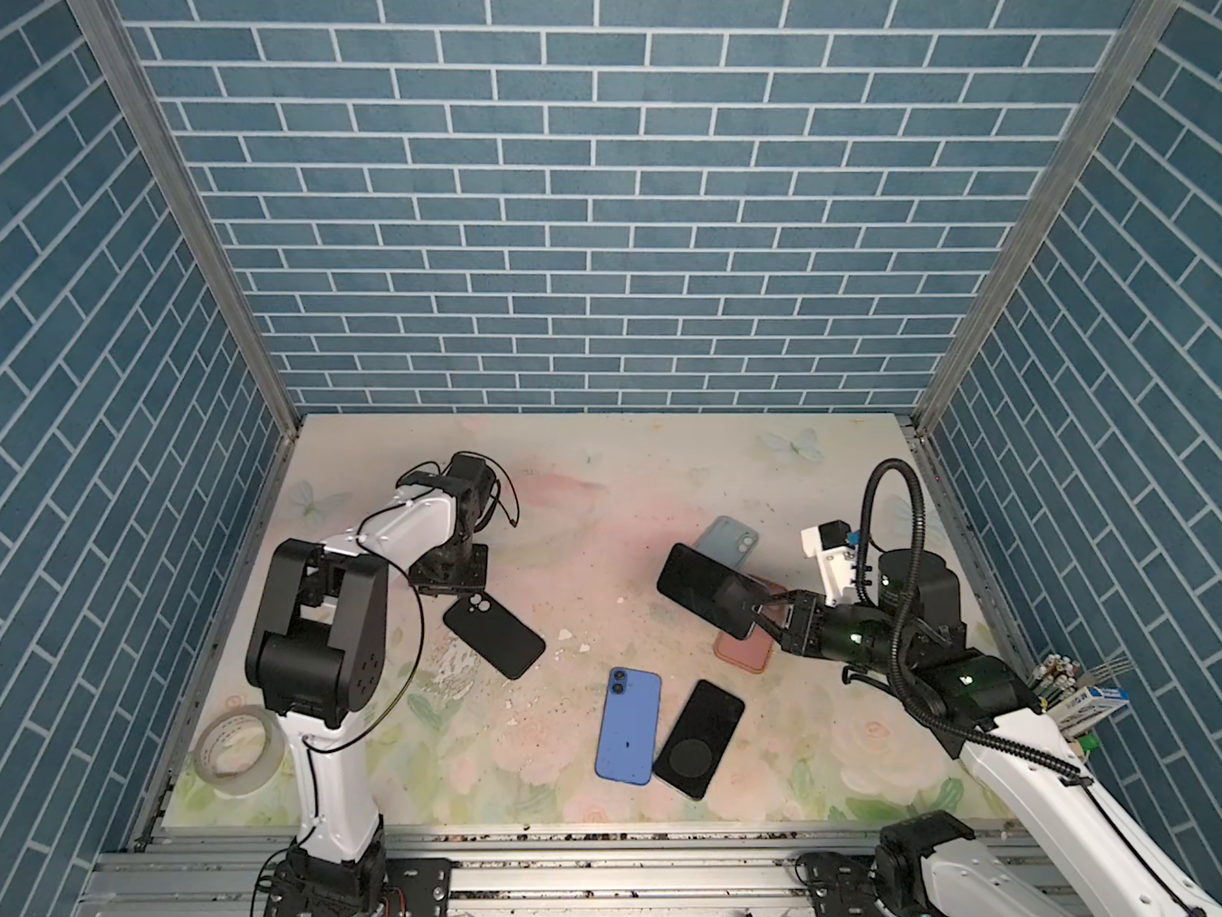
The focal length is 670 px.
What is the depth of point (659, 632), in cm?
96.9
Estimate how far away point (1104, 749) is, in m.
0.858
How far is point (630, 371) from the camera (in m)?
1.187
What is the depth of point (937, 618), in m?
0.588
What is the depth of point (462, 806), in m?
0.818
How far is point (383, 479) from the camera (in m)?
1.152
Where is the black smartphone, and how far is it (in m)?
(690, 755), 0.849 m
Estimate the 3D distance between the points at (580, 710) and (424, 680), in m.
0.219
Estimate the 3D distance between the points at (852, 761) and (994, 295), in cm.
74.2
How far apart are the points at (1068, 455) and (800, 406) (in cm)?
44.1
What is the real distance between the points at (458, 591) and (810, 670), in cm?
50.1
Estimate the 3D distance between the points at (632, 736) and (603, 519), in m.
0.356
